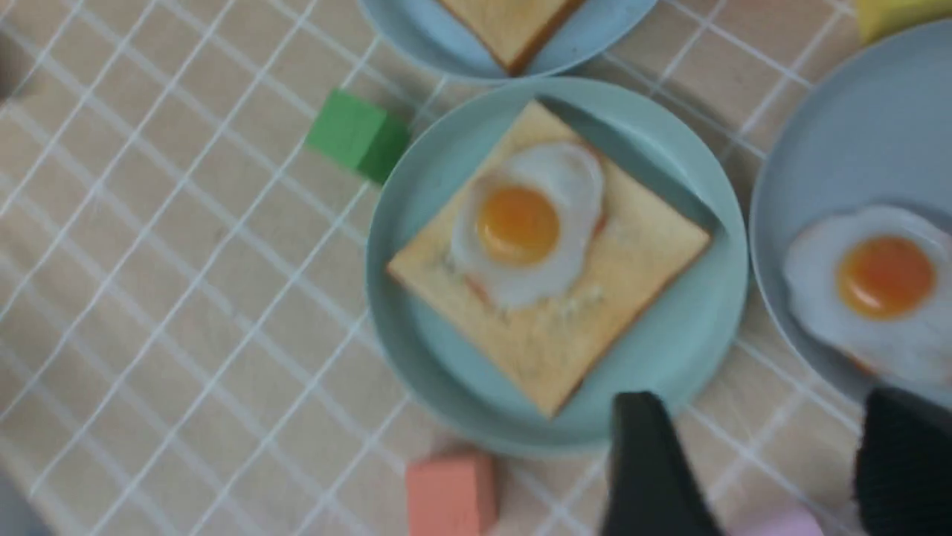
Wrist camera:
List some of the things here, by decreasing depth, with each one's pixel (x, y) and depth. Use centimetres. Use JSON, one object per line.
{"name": "light blue plate", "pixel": [423, 30], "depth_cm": 37.2}
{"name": "green block", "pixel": [361, 137], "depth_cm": 34.1}
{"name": "toast slice", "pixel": [547, 348], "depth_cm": 32.3}
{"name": "light green plate", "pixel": [673, 351], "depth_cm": 32.2}
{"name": "fried egg", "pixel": [523, 230], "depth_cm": 32.2}
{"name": "red block", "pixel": [451, 495], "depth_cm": 31.1}
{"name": "gray plate", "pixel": [878, 128], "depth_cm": 30.9}
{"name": "fried egg", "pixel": [873, 284], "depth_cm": 29.4}

